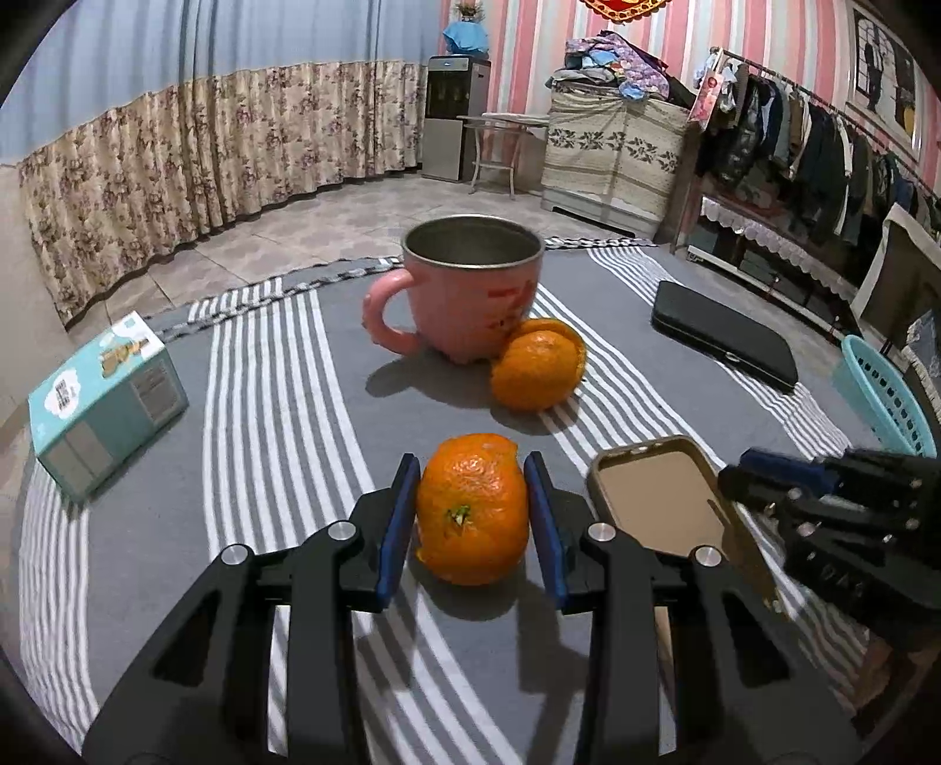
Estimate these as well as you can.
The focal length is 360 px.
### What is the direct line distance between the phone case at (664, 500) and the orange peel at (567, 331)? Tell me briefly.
approx 10.0 centimeters

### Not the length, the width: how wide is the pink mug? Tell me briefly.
Maybe 8.0 centimeters.

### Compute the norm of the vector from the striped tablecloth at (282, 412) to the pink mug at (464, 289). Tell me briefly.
Just about 11.7 centimeters.

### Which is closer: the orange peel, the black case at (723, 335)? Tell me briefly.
It looks like the orange peel is nearer.

